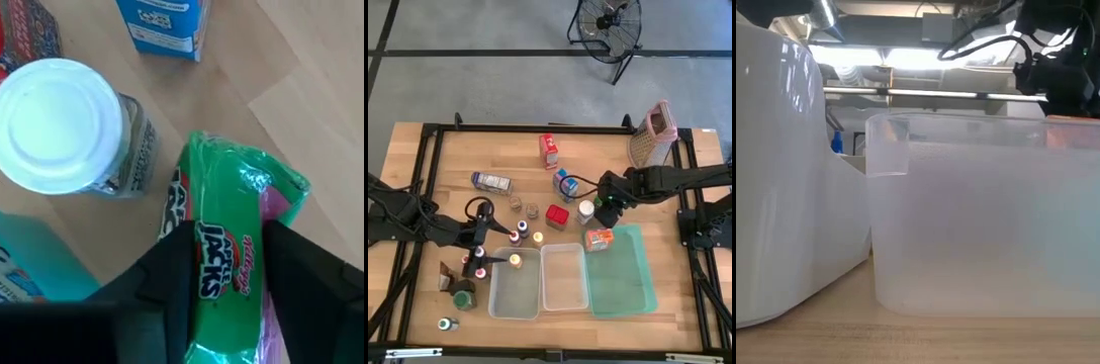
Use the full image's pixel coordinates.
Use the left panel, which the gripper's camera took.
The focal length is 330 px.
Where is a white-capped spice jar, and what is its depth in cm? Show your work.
Location: (57, 126)
Edges: (69, 193), (75, 60)
Size in pixels = sqrt((75 - 69)^2 + (193 - 60)^2) = 133 px
True size ≈ 4.2 cm
Depth = focal length * true size / size in pixels = 330 * 4.2 / 133 = 10.4 cm
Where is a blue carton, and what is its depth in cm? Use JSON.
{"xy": [168, 25], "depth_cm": 16.8}
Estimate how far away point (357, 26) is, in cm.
21.6
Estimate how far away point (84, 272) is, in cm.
20.1
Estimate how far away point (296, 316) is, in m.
0.079
